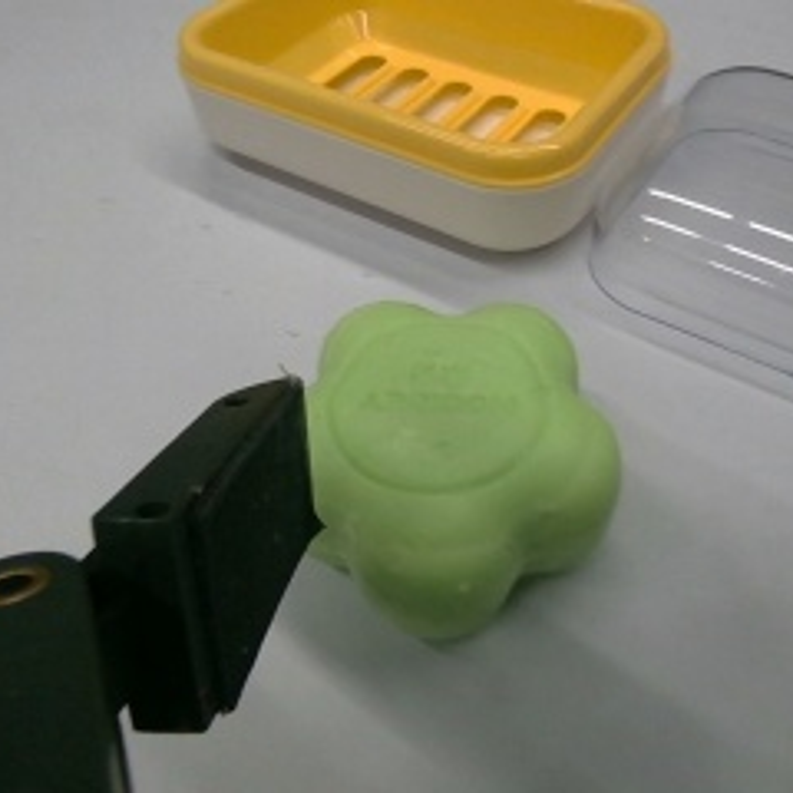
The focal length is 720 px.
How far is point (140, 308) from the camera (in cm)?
18.8
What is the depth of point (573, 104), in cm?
23.0
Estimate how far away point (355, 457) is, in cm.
12.0
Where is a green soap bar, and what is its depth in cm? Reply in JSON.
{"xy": [460, 447], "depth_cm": 11.9}
